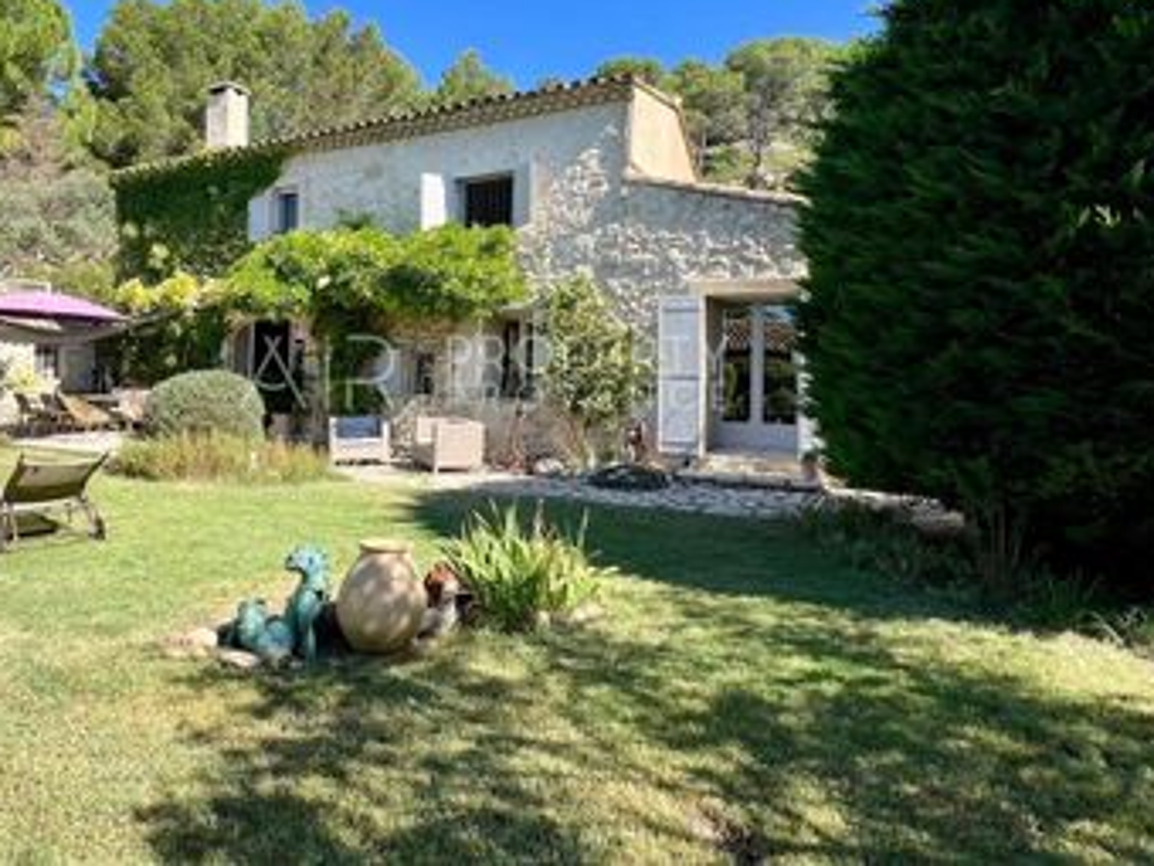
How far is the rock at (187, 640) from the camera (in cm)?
475.0
